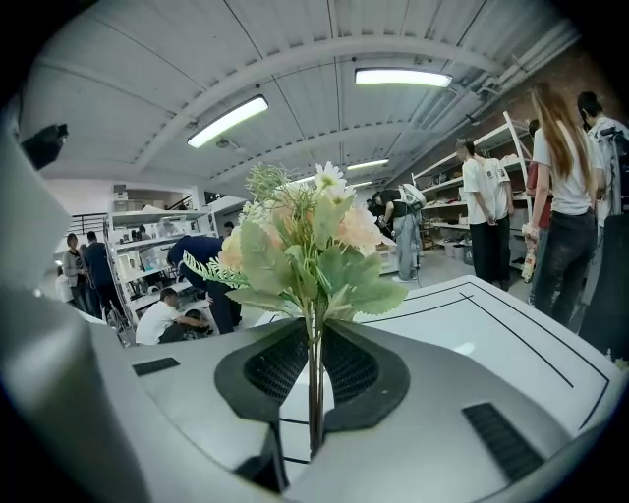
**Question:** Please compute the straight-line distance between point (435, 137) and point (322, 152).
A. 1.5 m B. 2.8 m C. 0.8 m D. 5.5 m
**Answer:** B.

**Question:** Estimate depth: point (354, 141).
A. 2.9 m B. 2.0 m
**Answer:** A.

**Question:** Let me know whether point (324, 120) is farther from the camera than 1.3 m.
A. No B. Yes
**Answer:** B.

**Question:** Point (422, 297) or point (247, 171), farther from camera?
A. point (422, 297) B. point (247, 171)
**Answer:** B.

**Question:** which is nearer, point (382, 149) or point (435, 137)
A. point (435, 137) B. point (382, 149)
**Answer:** A.

